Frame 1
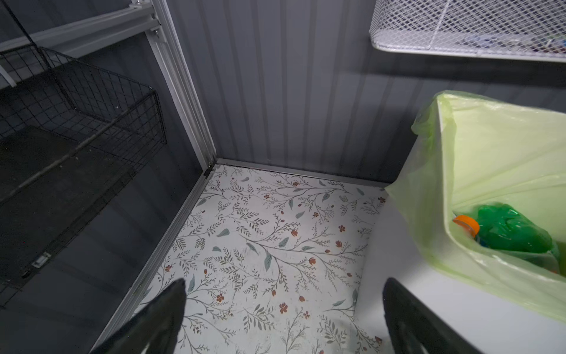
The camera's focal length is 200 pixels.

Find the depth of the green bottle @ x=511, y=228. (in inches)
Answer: 10.8 inches
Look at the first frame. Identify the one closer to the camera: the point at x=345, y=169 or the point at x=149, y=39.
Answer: The point at x=149, y=39
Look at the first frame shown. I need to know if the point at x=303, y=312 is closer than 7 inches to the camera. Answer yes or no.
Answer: No
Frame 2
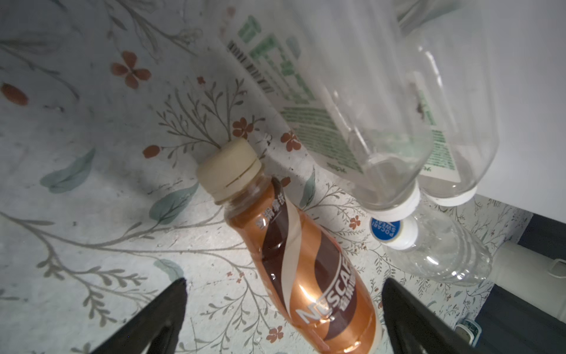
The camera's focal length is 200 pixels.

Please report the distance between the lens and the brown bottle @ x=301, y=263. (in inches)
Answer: 4.2 inches
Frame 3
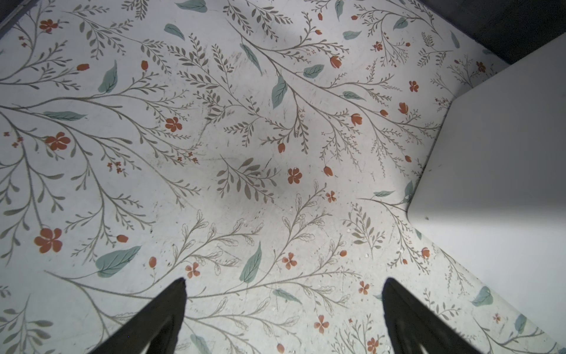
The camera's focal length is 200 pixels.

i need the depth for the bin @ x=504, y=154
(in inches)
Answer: 6.4 inches
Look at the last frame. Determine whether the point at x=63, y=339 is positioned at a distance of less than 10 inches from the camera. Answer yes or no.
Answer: Yes
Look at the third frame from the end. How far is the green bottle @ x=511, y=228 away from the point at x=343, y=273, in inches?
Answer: 10.6 inches
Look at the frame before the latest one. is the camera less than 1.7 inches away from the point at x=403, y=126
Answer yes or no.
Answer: No
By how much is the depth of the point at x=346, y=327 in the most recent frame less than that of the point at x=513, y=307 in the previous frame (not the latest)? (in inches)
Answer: 10.8 inches
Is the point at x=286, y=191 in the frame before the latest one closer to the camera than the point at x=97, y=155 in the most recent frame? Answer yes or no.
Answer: Yes
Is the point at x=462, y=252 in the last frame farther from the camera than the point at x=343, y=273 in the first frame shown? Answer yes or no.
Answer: No
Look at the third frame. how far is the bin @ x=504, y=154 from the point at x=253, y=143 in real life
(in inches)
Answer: 8.6 inches
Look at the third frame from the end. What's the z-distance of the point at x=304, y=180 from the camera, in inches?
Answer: 23.2 inches
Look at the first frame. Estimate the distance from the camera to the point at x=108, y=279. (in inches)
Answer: 15.9 inches
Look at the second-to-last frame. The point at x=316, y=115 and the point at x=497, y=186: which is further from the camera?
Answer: The point at x=497, y=186
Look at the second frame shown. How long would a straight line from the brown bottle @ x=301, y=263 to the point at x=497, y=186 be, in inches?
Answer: 8.0 inches
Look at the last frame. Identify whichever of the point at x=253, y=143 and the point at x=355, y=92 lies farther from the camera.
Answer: The point at x=355, y=92
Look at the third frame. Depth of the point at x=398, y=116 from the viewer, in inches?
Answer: 10.1 inches
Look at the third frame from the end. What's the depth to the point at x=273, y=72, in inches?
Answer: 17.8 inches
